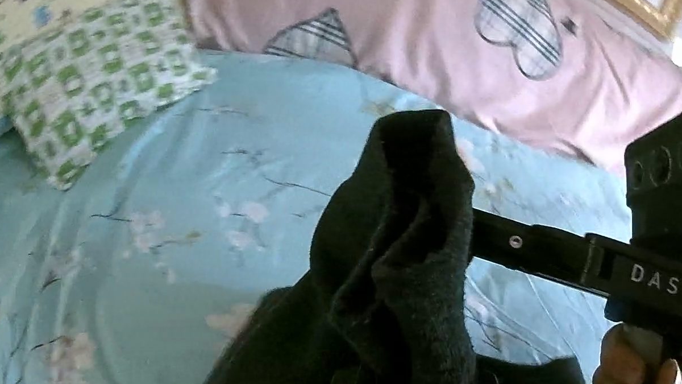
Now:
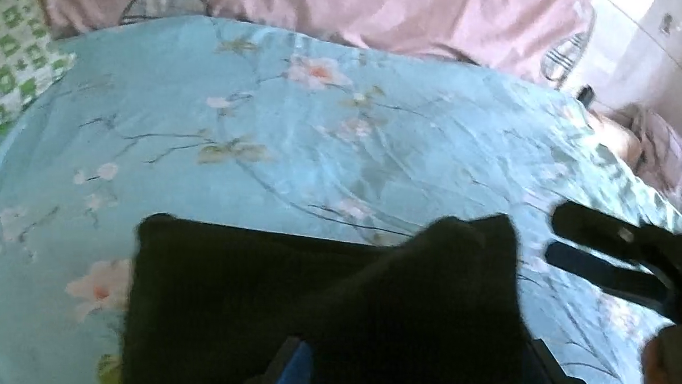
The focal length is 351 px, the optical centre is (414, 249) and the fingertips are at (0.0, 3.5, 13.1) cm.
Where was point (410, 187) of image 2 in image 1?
[528, 292]
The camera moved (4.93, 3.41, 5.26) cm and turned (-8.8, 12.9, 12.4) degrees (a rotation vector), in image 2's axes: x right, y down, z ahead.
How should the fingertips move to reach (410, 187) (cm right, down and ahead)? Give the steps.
In image 1: (528, 292)
Lens distortion: too large to triangulate
Depth ≈ 37.4 cm
Right of the camera = (x - centre x) × depth / focal length = (410 - 414) × 37.4 / 351 = -0.4 cm
Down from the camera = (y - centre y) × depth / focal length = (187 - 249) × 37.4 / 351 = -6.6 cm
From the fingertips = (right, down, depth) - fingertips = (-0.4, -6.6, 37.4) - (0.0, 3.5, 13.1) = (-0.4, -10.1, 24.3) cm
Would the fingertips close on that exact spot? no
